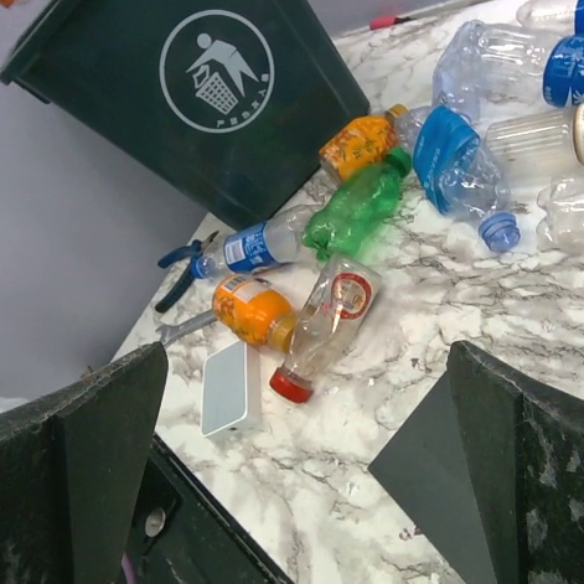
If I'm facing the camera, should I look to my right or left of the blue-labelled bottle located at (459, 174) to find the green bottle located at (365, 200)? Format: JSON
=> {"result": "right"}
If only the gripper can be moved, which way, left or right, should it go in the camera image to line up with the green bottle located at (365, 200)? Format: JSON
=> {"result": "right"}
